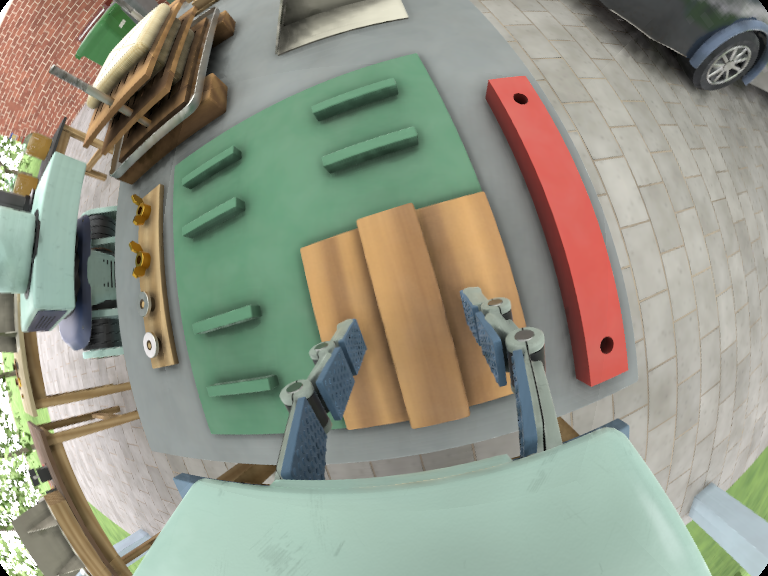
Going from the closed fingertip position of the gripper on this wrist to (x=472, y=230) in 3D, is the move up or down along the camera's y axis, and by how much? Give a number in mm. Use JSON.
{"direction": "up", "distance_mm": 73}

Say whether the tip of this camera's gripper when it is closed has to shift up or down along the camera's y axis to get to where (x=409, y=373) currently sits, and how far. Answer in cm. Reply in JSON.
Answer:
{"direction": "down", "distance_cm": 3.2}

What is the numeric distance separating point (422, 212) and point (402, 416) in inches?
6.55

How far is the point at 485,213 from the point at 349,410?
197 millimetres

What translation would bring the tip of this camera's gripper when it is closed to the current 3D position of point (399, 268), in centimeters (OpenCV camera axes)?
(-0.6, -4.1, 3.0)

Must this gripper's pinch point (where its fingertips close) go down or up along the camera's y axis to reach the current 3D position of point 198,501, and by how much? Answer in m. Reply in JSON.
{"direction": "down", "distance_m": 0.019}

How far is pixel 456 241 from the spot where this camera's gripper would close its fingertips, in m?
0.090

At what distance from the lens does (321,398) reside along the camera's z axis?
12.9 centimetres

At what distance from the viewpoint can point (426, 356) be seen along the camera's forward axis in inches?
7.49

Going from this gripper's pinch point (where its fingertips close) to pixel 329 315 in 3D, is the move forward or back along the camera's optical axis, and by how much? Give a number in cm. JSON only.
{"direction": "forward", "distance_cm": 6.5}

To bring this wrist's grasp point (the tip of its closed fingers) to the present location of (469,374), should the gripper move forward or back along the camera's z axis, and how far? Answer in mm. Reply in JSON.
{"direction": "forward", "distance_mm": 41}

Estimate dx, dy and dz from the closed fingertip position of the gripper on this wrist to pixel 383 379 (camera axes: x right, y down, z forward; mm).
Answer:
(-17, 46, 54)

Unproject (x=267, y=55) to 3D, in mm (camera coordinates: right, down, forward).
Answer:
(-173, -345, 299)

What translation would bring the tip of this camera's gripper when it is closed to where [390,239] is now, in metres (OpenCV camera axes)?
(-0.012, -0.062, 0.032)

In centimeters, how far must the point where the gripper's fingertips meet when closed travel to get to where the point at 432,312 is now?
3.1

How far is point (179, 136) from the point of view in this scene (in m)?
0.302

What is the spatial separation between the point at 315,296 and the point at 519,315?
16.7 centimetres

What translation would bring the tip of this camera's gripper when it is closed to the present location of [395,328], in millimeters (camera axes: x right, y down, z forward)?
(-9, 1, 28)

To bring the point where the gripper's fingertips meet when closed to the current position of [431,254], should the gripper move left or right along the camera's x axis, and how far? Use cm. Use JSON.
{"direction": "right", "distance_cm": 2.1}

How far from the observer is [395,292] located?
0.646ft
